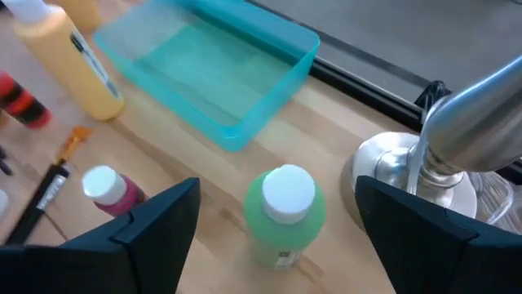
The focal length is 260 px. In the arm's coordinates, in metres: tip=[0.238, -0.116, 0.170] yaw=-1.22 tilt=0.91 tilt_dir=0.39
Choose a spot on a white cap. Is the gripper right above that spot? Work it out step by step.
White cap: at (287, 194)
Where the gripper would land: (282, 209)
Gap right in the picture ≈ 0.002 m
Gap up in the picture ≈ 0.007 m
Picture right, in the arm's axes = (cos(yaw), sin(yaw)) = (cos(-1.22), sin(-1.22)) = (0.344, -0.939)
Picture up, in the arm's axes = (-sin(yaw), cos(yaw)) = (0.939, 0.344)
Move = gap right · picture right + gap up · picture up = 0.002 · (0.344, -0.939) + 0.007 · (0.939, 0.344) = (0.007, 0.001) m
New position = tip + move = (0.238, -0.116) + (0.007, 0.001) = (0.245, -0.115) m
Length of the move = √(0.007² + 0.001²) = 0.007 m
Lined up (within 0.02 m)? 0.007 < 0.02, so yes
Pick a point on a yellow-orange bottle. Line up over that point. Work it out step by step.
Yellow-orange bottle: at (70, 56)
Where the gripper would land: (282, 209)
Gap right in the picture ≈ -0.209 m
Gap up in the picture ≈ 0.174 m
Picture right, in the arm's axes = (cos(yaw), sin(yaw)) = (cos(-1.22), sin(-1.22)) = (0.344, -0.939)
Picture up, in the arm's axes = (-sin(yaw), cos(yaw)) = (0.939, 0.344)
Move = gap right · picture right + gap up · picture up = -0.209 · (0.344, -0.939) + 0.174 · (0.939, 0.344) = (0.091, 0.256) m
New position = tip + move = (0.238, -0.116) + (0.091, 0.256) = (0.329, 0.140) m
Length of the move = √(0.091² + 0.256²) = 0.272 m
Already lined up (within 0.02 m)? 0.272 ≥ 0.02, so no
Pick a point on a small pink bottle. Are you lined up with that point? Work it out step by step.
Small pink bottle: at (110, 189)
Where the gripper would land: (282, 209)
Gap right in the picture ≈ -0.129 m
Gap up in the picture ≈ 0.033 m
Picture right, in the arm's axes = (cos(yaw), sin(yaw)) = (cos(-1.22), sin(-1.22)) = (0.344, -0.939)
Picture up, in the arm's axes = (-sin(yaw), cos(yaw)) = (0.939, 0.344)
Move = gap right · picture right + gap up · picture up = -0.129 · (0.344, -0.939) + 0.033 · (0.939, 0.344) = (-0.013, 0.132) m
New position = tip + move = (0.238, -0.116) + (-0.013, 0.132) = (0.225, 0.016) m
Length of the move = √((-0.013)² + 0.132²) = 0.133 m
Lined up (within 0.02 m)? 0.133 ≥ 0.02, so no
